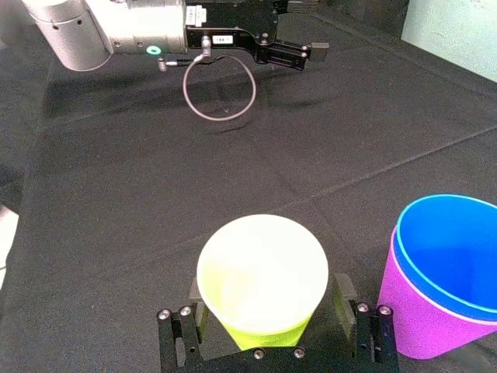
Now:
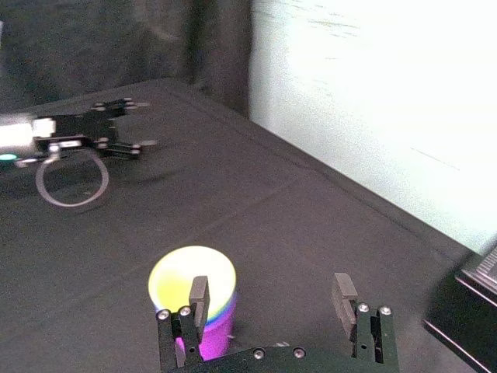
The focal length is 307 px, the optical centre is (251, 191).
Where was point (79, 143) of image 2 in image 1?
[231, 40]
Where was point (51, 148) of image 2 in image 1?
[203, 42]
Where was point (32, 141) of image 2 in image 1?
[182, 31]
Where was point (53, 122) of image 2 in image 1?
[205, 11]
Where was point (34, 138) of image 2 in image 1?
[185, 27]
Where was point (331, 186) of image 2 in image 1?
out of view
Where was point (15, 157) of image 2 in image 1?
[161, 52]
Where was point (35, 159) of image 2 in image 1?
[178, 62]
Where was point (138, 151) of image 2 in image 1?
[306, 54]
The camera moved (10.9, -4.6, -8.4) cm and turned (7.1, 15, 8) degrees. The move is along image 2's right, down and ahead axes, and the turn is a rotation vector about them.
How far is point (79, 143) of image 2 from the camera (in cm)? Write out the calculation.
Same point in image 1: (231, 40)
Lens distortion: small
With the camera's turn undone = (231, 40) rotated by (-7.1, -15, -8) degrees = (131, 87)
Shift in y = 87 - 143 = -56 px
Pixels from centre = 87 - 191 = -104 px
Depth = (focal length × move down - pixels from centre × move ahead) / shift = (307 × (-4.6) - (-104) × (-8.4)) / (-56) = (-1412.2 - 873.6) / (-56) = -2285.8 / (-56) = 40.8 cm
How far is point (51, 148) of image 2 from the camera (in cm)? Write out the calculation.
Same point in image 1: (203, 42)
Lens distortion: small
With the camera's turn undone = (203, 42) rotated by (-7.1, -15, -8) degrees = (101, 90)
Shift in y = 90 - 148 = -58 px
Pixels from centre = 90 - 191 = -101 px
Depth = (focal length × move down - pixels from centre × move ahead) / shift = (307 × (-4.6) - (-101) × (-8.4)) / (-58) = (-1412.2 - 848.4) / (-58) = -2260.6 / (-58) = 39.0 cm
